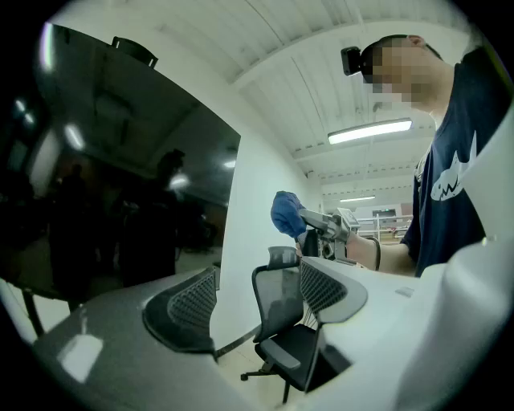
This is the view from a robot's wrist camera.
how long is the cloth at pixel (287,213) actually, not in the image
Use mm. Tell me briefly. About 109 mm.
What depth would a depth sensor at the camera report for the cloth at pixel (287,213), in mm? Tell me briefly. The camera is 266 mm from the cloth at pixel (287,213).
